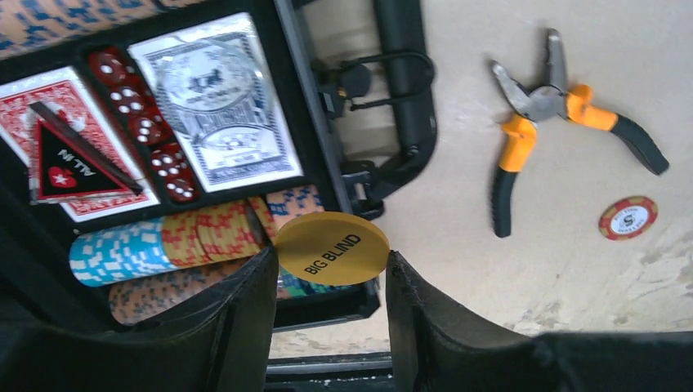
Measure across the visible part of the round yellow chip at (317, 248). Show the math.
Actual size ≈ 4.6 cm
Opposite edges: (275, 248), (389, 248)
Size in the image = 389 − 275 = 114 px
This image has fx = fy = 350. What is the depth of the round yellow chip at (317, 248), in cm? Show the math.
Distance from the camera = focal length × actual size ÷ size in the image = 350 × 4.6 ÷ 114 = 14.1 cm
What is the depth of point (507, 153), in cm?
22.7
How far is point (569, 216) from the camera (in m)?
0.265
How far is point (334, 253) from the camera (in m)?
0.142
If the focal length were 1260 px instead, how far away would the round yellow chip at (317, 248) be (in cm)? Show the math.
Distance from the camera = focal length × actual size ÷ size in the image = 1260 × 4.6 ÷ 114 = 50.8 cm
